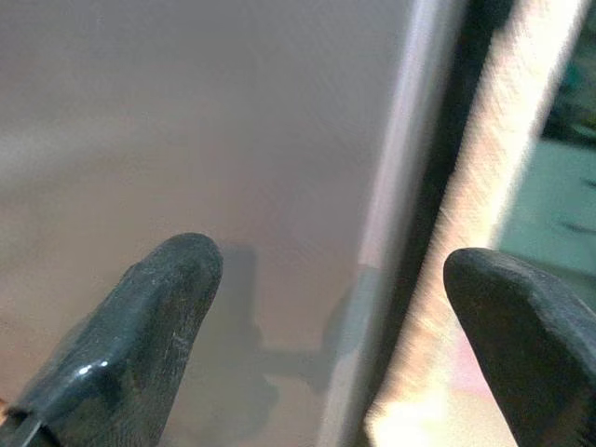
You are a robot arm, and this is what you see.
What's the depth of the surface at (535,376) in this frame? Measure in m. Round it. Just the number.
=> 0.07
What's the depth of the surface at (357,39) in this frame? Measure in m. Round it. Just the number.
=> 0.11
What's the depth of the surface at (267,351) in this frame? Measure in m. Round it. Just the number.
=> 0.17
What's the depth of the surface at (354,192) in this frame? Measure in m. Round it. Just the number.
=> 0.12
